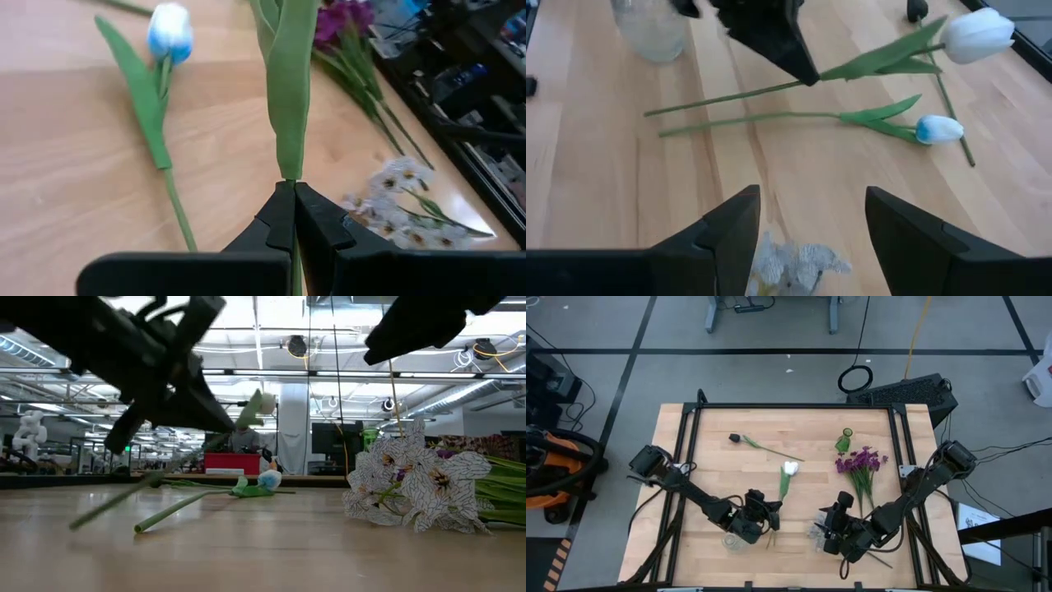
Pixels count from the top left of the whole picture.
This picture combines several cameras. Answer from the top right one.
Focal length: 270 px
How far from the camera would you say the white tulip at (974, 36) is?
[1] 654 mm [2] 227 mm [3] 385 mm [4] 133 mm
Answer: 2
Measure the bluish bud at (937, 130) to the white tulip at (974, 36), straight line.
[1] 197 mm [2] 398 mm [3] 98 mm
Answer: 3
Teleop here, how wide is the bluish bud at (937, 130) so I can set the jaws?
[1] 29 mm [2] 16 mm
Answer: 1
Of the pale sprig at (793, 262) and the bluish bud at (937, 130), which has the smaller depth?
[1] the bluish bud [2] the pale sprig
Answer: 2
